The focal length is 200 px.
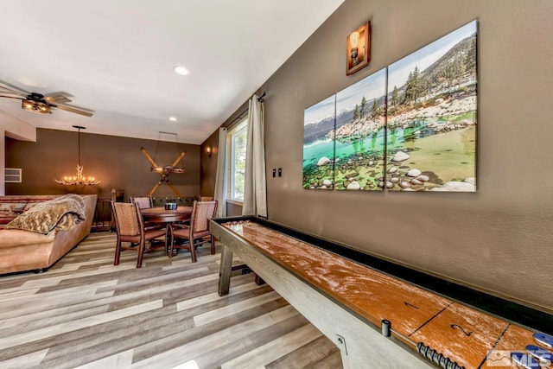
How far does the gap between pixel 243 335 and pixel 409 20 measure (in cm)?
251

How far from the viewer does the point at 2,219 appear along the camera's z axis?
11.3ft

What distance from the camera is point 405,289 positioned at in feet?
3.11

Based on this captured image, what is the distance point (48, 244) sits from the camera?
2.71m

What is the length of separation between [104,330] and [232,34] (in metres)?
2.88

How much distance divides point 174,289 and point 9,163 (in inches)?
255

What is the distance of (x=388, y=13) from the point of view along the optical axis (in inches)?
54.4

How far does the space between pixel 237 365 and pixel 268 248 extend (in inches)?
30.3

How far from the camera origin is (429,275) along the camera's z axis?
105cm

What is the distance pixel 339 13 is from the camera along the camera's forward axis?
5.74 ft

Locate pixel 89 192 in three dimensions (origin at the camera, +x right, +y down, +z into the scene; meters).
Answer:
(-5.45, 0.23, 5.87)

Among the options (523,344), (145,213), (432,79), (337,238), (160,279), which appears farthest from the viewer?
(145,213)

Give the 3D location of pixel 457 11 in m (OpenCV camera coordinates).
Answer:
(0.96, -0.92, 1.07)

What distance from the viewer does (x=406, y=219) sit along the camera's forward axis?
1259 millimetres

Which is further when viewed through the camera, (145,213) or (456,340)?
(145,213)

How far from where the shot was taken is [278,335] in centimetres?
161

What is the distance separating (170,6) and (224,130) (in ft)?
9.23

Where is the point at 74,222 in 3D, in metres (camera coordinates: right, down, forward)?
(-3.06, 0.58, 3.05)

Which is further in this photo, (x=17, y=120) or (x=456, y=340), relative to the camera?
(x=17, y=120)

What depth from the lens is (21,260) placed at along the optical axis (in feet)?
8.42

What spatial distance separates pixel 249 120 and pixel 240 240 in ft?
6.98

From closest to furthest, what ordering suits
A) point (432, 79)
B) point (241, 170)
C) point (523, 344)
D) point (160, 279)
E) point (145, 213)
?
point (523, 344) < point (432, 79) < point (160, 279) < point (145, 213) < point (241, 170)

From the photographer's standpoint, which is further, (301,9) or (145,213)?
(145,213)
